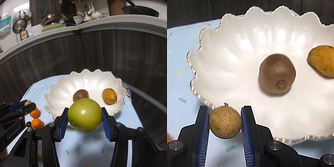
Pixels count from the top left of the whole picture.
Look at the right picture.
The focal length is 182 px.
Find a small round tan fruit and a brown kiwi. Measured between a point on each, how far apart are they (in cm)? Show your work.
Small round tan fruit: pixel (225, 122), depth ~ 10.9 cm
Brown kiwi: pixel (277, 77), depth ~ 25.0 cm
Difference across the image ~ 7.5 cm
Depth difference = 25.0 - 10.9 = 14.1 cm
Straight-line distance = sqrt(difference across the image**2 + depth difference**2) = sqrt(7.5**2 + 14.1**2) = 16.0 cm
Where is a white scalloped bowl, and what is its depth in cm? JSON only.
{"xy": [227, 53], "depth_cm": 33.9}
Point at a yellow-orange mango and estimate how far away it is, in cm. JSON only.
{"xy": [326, 62], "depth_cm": 27.0}
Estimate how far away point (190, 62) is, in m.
0.260
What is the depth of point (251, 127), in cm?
9.7
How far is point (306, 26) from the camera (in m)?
0.340
